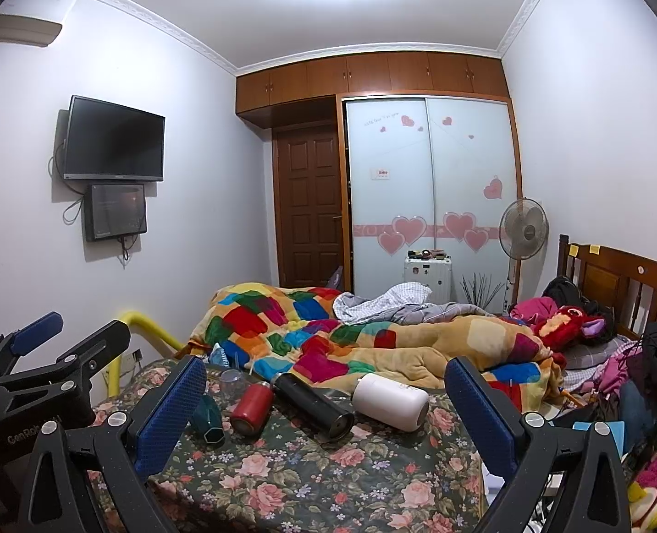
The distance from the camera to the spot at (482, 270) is 2.15 m.
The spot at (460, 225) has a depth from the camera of 2.16 m.
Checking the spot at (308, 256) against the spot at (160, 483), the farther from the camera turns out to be the spot at (308, 256).
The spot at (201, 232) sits 2.04 m from the camera.
